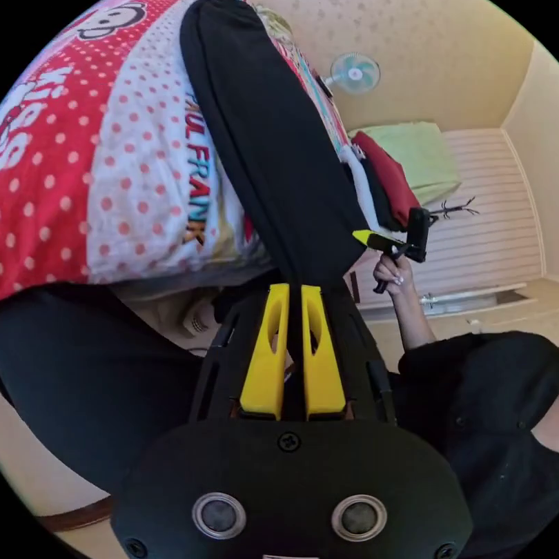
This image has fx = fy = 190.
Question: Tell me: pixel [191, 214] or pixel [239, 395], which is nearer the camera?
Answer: Pixel [239, 395].

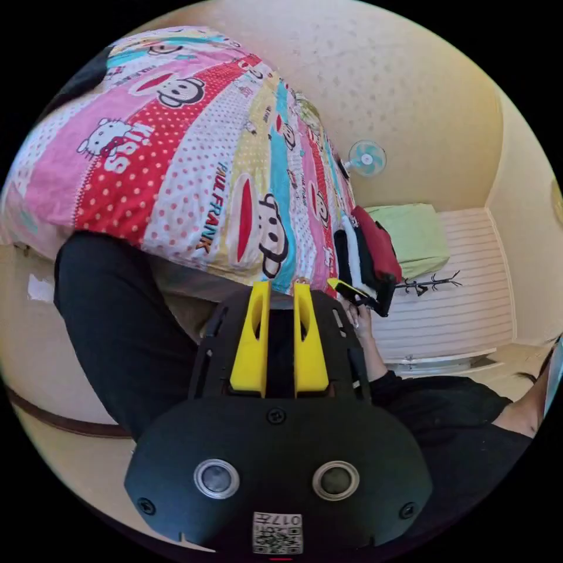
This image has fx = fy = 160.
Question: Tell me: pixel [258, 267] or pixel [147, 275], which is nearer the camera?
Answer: Pixel [147, 275].

